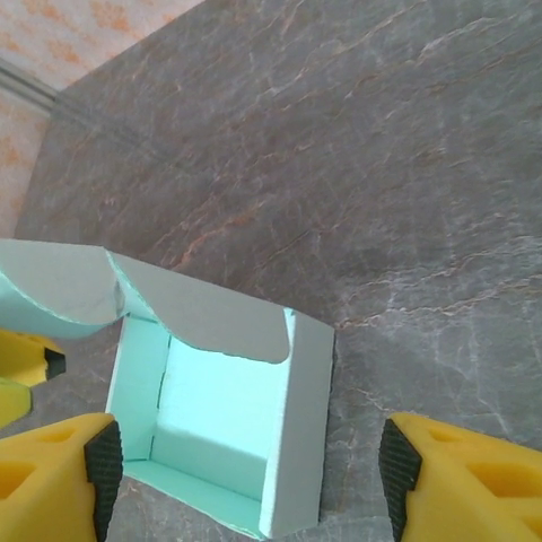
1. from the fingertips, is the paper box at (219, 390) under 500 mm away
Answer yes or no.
yes
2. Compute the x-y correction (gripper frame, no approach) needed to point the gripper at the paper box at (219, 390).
20 mm left; 128 mm down
